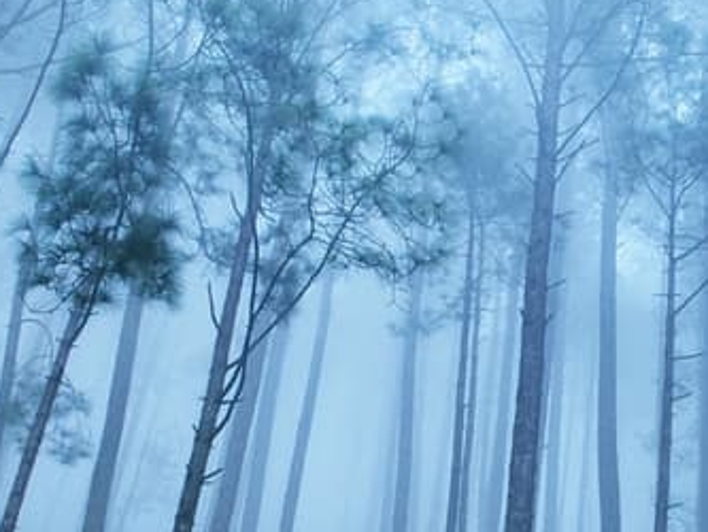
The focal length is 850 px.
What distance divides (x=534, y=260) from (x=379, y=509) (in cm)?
3603

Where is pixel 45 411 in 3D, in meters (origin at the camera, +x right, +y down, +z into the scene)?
(-3.20, 1.62, 9.90)

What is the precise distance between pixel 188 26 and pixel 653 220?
14318 mm

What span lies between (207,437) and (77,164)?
420 cm

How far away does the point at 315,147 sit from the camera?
11.4 m

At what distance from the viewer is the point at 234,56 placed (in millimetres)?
11958

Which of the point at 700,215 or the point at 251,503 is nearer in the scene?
the point at 700,215

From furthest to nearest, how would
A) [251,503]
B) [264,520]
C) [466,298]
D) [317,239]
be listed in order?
[264,520], [251,503], [466,298], [317,239]

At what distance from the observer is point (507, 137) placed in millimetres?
20135

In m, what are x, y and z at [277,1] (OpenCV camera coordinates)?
(-0.89, -3.47, 12.37)

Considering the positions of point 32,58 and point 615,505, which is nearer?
point 615,505

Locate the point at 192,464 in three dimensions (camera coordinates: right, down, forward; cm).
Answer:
(-155, 202, 884)

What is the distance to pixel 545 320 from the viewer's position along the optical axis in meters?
11.4

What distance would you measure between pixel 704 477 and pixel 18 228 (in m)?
16.9

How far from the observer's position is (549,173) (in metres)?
12.7

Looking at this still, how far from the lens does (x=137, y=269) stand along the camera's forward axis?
1070 centimetres

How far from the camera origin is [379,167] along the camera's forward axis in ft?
37.3

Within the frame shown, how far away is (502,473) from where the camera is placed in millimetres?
28992

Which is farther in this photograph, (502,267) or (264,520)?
(264,520)

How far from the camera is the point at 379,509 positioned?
45294 mm

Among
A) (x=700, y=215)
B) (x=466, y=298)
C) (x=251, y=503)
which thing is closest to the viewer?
(x=466, y=298)

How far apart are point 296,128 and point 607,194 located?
47.3 ft

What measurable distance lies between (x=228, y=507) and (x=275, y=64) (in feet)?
39.8
